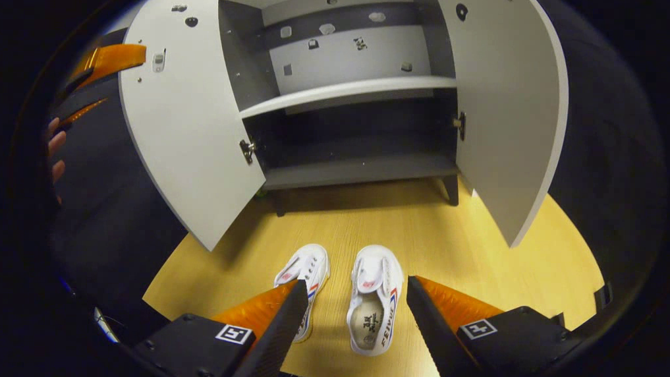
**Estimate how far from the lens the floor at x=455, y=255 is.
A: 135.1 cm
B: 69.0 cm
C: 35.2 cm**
C: 35.2 cm

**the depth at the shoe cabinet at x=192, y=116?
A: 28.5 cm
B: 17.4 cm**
A: 28.5 cm

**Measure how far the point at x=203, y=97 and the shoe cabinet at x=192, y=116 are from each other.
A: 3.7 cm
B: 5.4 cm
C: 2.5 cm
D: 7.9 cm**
B: 5.4 cm

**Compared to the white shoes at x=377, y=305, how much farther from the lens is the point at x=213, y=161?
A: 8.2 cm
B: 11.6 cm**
A: 8.2 cm

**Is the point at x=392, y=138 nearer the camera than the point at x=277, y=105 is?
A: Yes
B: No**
B: No

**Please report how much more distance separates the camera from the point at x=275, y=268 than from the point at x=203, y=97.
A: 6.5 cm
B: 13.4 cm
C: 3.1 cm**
B: 13.4 cm

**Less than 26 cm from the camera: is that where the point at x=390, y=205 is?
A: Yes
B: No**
B: No

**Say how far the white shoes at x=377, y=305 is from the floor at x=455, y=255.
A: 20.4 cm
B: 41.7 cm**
A: 20.4 cm

